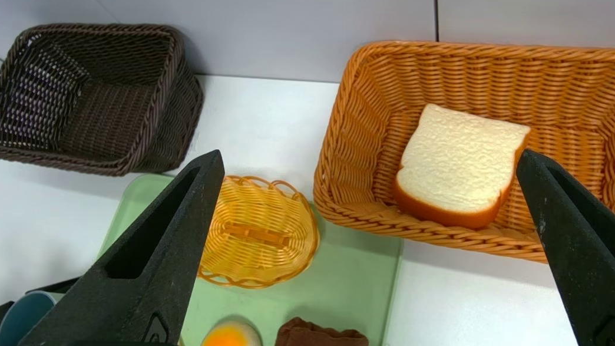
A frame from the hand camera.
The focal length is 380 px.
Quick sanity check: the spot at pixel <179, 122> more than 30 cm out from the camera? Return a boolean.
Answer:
True
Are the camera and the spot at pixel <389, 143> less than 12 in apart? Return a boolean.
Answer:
False
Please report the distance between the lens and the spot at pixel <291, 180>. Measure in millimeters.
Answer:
Around 474 mm.
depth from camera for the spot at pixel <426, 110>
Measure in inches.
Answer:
Around 15.9 in.
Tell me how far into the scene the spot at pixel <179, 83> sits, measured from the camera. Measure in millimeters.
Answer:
Around 488 mm.
